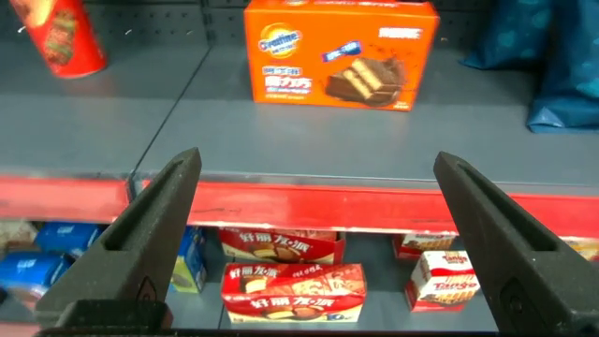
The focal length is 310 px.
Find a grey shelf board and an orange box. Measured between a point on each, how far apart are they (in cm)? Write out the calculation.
Grey shelf board: at (273, 143), depth ~ 29.4 cm
Orange box: at (338, 51), depth ~ 29.6 cm
Difference in the image plane ~ 10.9 cm
Depth difference = 29.6 - 29.4 = 0.2 cm
Total distance = sqrt(difference in the image plane**2 + depth difference**2) = sqrt(10.9**2 + 0.2**2) = 10.9 cm
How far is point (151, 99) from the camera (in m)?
0.36
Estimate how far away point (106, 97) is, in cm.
36.8
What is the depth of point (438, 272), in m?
0.49
